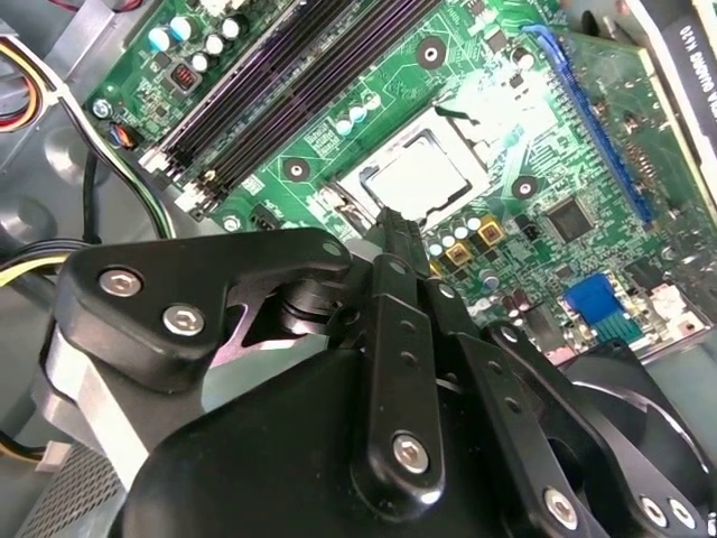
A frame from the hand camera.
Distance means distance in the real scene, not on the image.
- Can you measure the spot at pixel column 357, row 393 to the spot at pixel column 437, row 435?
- About 0.6 in.
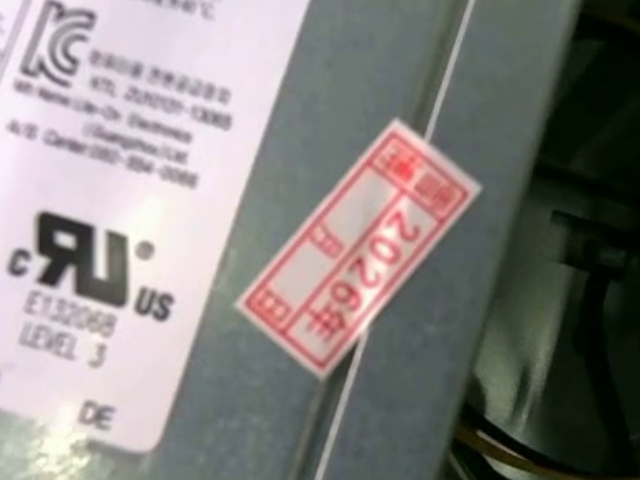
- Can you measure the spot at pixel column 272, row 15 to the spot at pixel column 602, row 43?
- About 4.0 in.
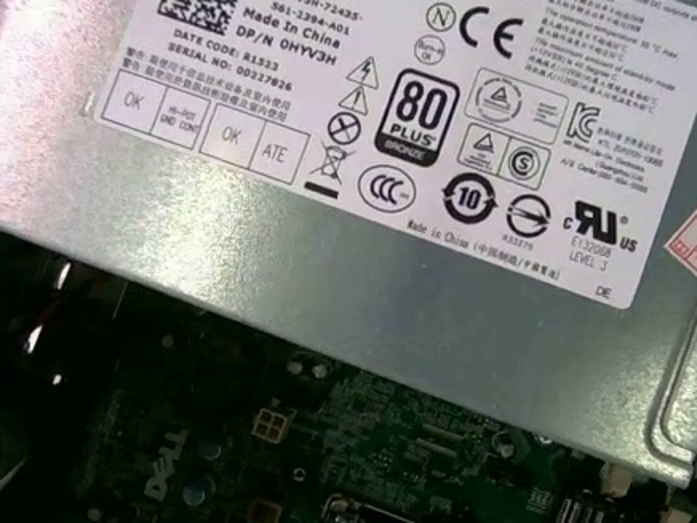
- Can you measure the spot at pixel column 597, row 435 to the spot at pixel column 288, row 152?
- About 2.2 in.
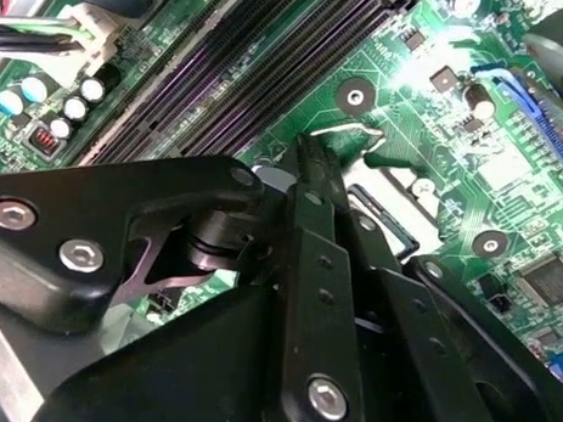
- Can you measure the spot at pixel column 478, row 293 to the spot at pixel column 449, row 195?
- About 1.9 in.
